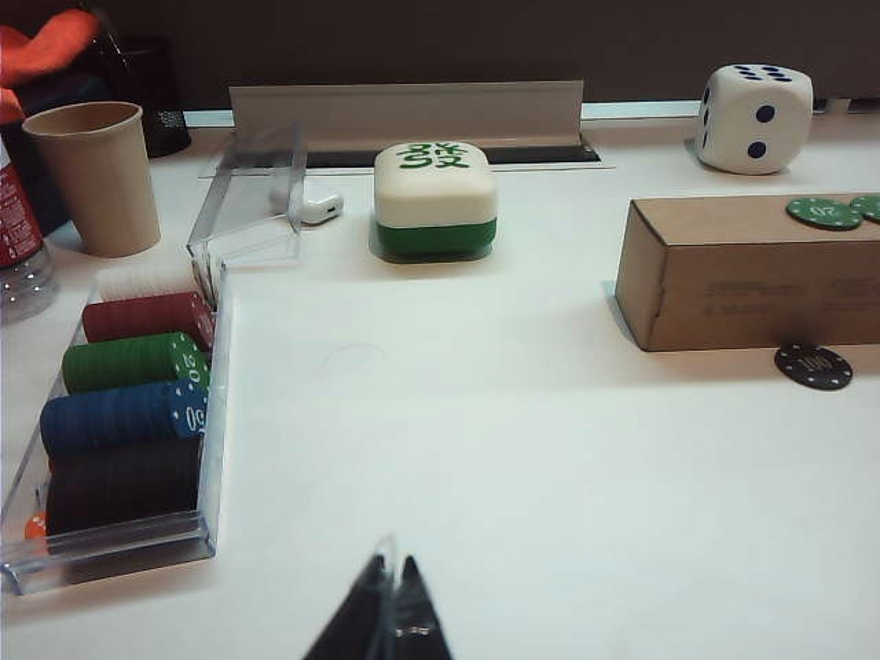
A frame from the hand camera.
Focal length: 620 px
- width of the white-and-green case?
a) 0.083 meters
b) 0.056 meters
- a
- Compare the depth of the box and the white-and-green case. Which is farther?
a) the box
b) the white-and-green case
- b
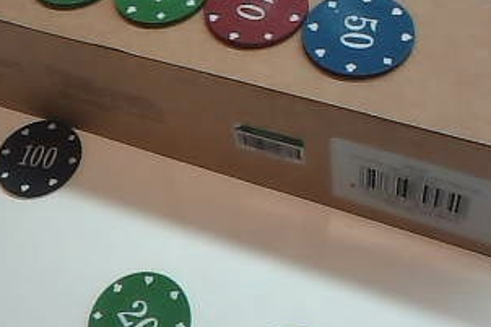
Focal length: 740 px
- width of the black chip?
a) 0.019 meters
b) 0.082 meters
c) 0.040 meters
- c
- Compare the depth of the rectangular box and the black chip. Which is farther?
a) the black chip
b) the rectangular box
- a
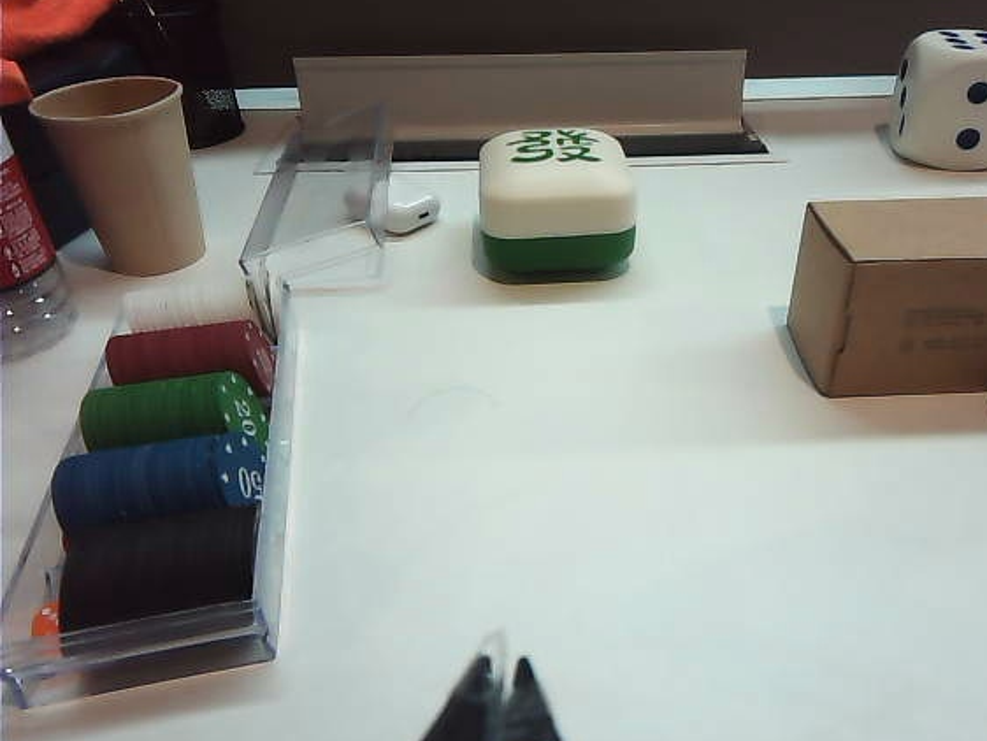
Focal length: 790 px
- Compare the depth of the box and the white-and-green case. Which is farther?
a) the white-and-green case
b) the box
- a
